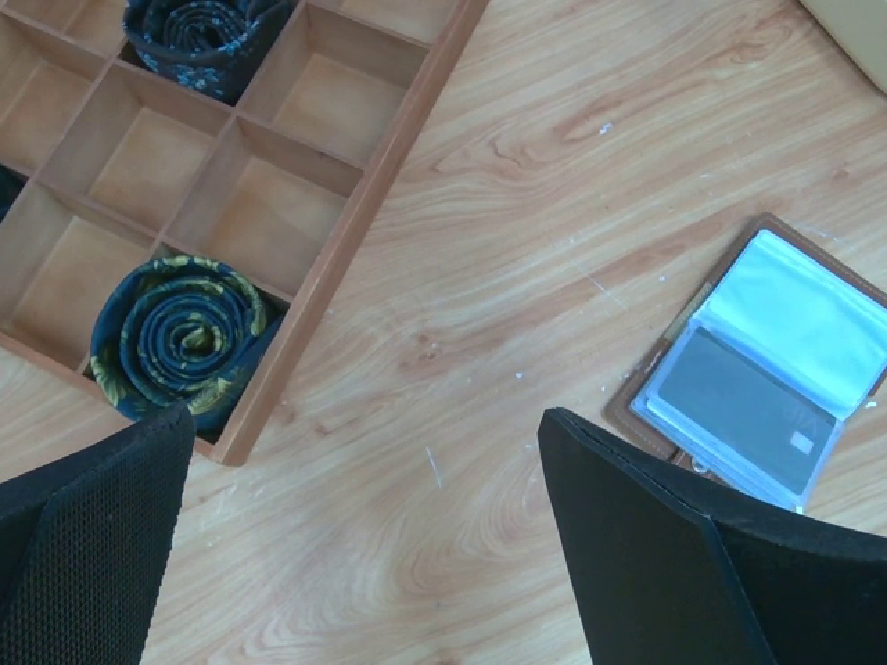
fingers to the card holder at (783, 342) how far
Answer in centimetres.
29.2 centimetres.
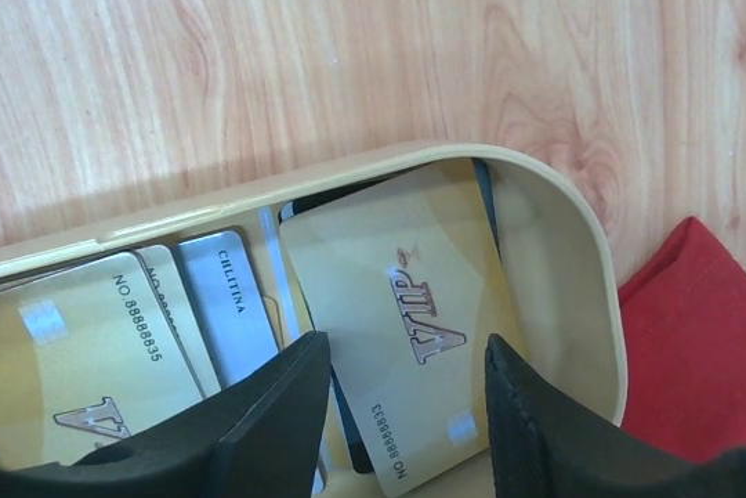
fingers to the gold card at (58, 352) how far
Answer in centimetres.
8.5 centimetres.
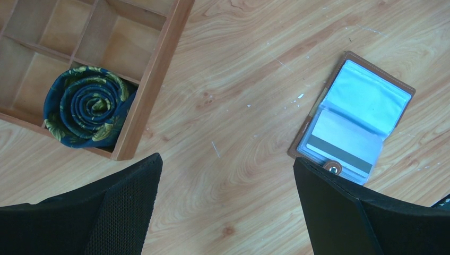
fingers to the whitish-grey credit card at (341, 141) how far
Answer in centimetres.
19.6 centimetres.
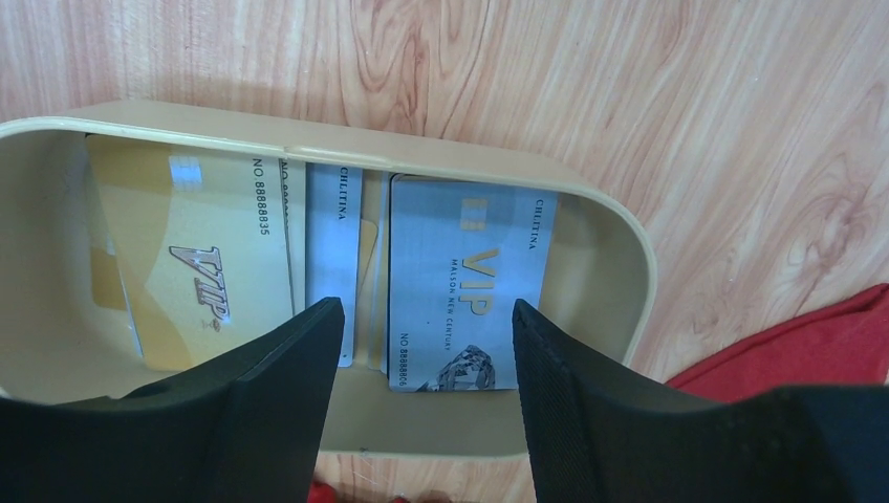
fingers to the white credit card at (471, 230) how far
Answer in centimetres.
3.1 centimetres.
